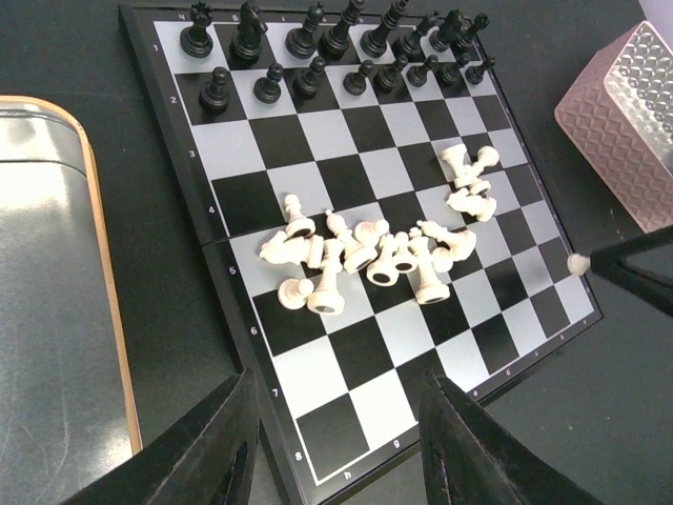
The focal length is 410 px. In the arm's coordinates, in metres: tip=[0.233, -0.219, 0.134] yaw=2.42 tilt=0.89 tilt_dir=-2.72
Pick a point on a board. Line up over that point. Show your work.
Board: pixel (359, 157)
Where the gripper would land: (227, 398)
Gap right in the picture ≈ 0.064 m
Gap up in the picture ≈ 0.143 m
Picture right, in the arm's axes = (cos(yaw), sin(yaw)) = (cos(2.42), sin(2.42)) = (-0.751, 0.661)
Picture up, in the arm's axes = (-sin(yaw), cos(yaw)) = (-0.661, -0.751)
Move = gap right · picture right + gap up · picture up = 0.064 · (-0.751, 0.661) + 0.143 · (-0.661, -0.751) = (-0.143, -0.065) m
Goal = tip + move = (0.233, -0.219) + (-0.143, -0.065) = (0.090, -0.284) m
Length of the move = √((-0.143)² + (-0.065)²) = 0.157 m
Lined up before moving (within 0.02 m)? 0.157 ≥ 0.02, so no
